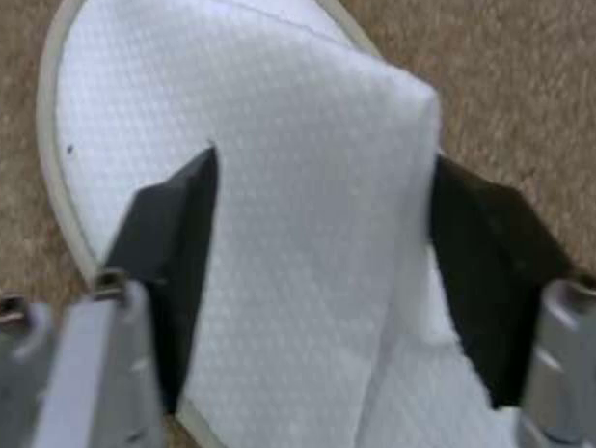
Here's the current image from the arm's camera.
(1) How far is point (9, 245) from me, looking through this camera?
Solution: 16.7 cm, roughly.
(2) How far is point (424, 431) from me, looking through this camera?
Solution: 14.4 cm, roughly.
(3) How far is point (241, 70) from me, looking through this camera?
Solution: 14.0 cm, roughly.
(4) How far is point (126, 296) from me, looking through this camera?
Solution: 8.0 cm, roughly.
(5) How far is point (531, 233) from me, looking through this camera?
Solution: 9.6 cm, roughly.
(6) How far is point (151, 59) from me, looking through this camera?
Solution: 15.4 cm, roughly.
